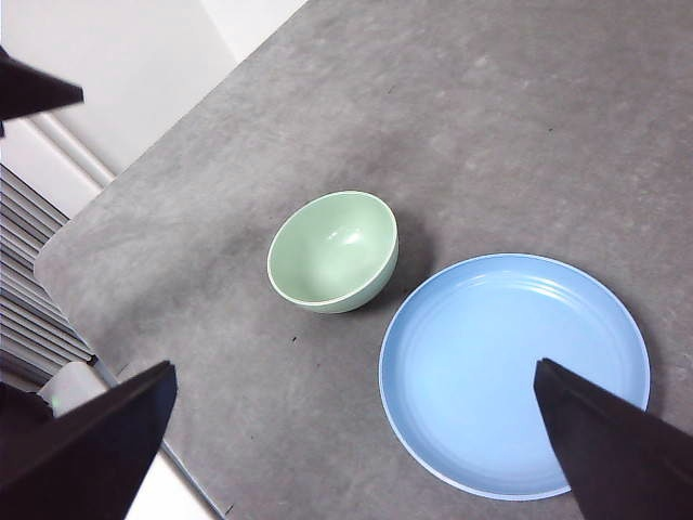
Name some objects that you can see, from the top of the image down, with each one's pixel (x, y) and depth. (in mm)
- light green bowl: [336, 252]; 530 mm
- blue plate: [459, 356]; 409 mm

